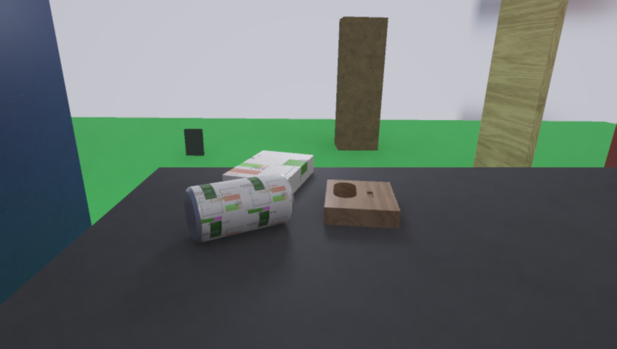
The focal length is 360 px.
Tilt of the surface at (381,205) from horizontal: 0°
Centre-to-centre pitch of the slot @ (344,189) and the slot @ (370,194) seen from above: 1.5 in
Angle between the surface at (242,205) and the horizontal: 66°
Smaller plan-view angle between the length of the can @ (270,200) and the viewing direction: 59°
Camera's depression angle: 18°
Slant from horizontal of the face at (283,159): 0°
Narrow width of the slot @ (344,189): 1.3 in
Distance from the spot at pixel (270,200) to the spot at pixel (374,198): 6.1 in
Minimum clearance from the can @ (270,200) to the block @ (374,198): 1.6 in
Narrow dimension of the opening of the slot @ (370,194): 0.3 in
